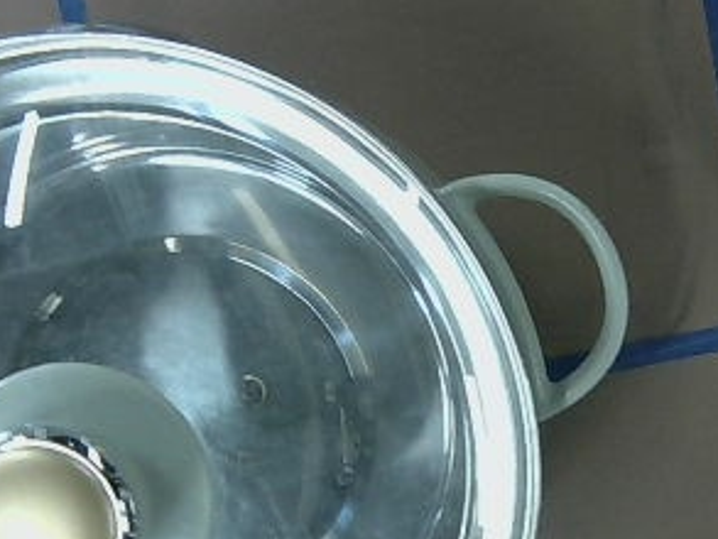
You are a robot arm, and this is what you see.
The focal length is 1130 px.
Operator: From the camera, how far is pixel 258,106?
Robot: Looking through the camera, pixel 258,106 is about 31.3cm away.
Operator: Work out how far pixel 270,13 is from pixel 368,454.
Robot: The actual distance between pixel 270,13 and pixel 368,454 is close to 19.3cm.
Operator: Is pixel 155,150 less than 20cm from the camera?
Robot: no
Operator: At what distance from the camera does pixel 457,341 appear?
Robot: From the viewpoint of this photo, pixel 457,341 is 31.3cm away.
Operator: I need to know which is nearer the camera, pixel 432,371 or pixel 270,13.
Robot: Of pixel 432,371 and pixel 270,13, the camera is closer to pixel 432,371.
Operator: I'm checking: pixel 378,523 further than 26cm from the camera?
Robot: yes
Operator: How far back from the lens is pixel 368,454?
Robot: From the lens, pixel 368,454 is about 33.6cm away.
